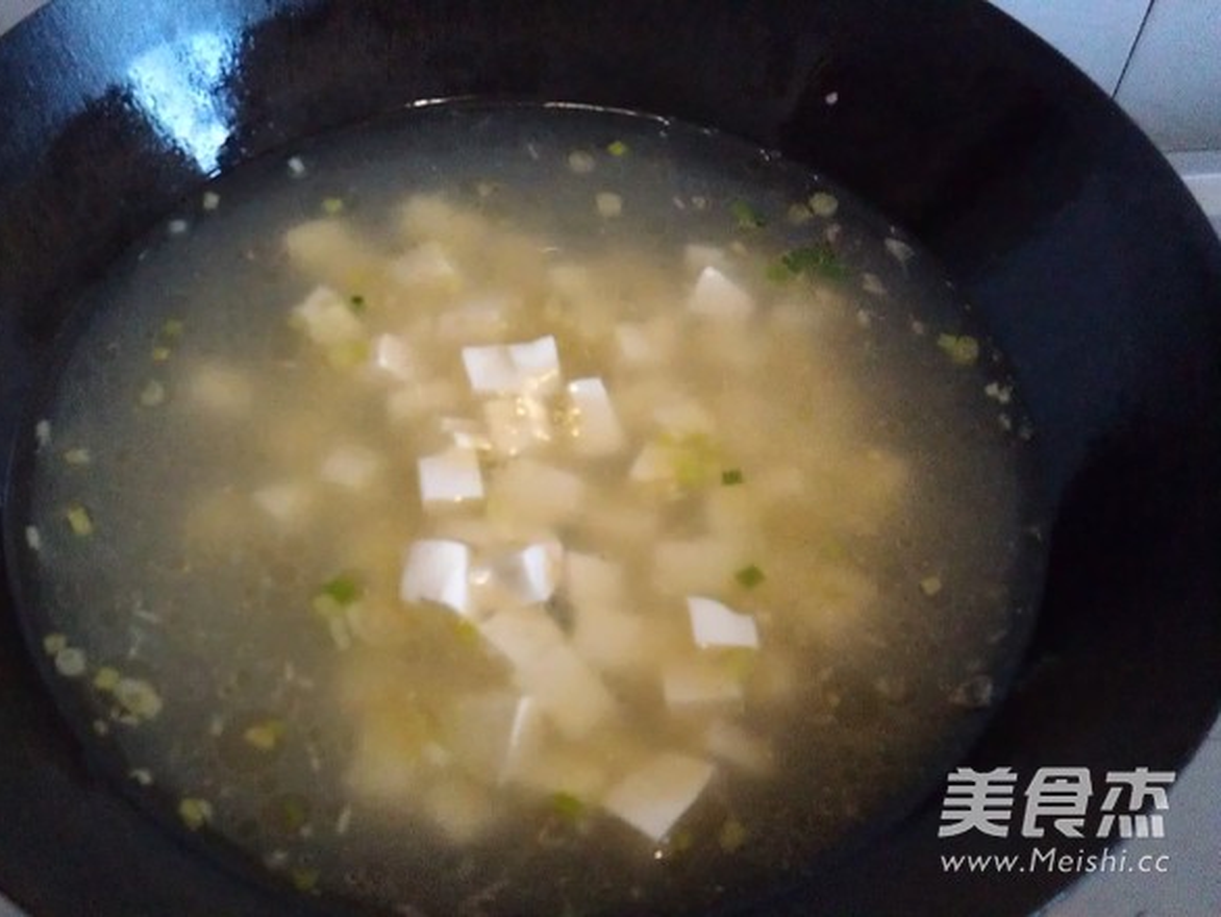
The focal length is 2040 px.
**Question:** I want to know how far the diced tofu at <659, 792> is from the camera.
(1) 26.2 inches (2) 18.5 inches
**Answer:** 2

**Question:** Where along the depth axis is the spot at pixel <221, 59>, counting from the camera?
(1) 7.8 inches (2) 11.1 inches (3) 15.7 inches (4) 22.2 inches
**Answer:** 4

**Question:** So how far away from us is the spot at pixel <894, 753> in this picture?
(1) 18.7 inches (2) 87.9 inches (3) 40.5 inches (4) 8.6 inches
**Answer:** 1

**Question:** At what distance from the camera does the spot at pixel <63, 703> appear?
(1) 18.8 inches (2) 11.7 inches (3) 7.2 inches
**Answer:** 1

**Question:** How far back from the lens is the spot at pixel <34, 224>?
(1) 21.1 inches (2) 12.0 inches
**Answer:** 1

